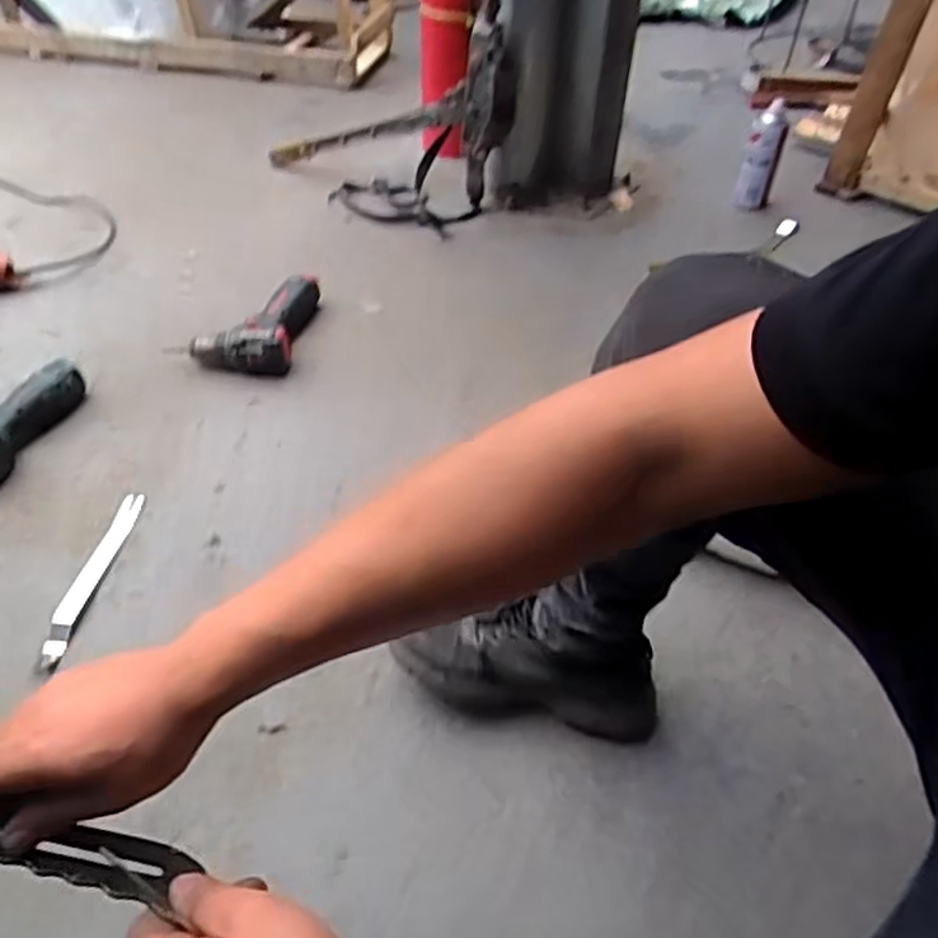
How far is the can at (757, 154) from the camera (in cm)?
145.3
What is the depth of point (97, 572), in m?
0.868
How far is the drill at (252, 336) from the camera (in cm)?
116.6
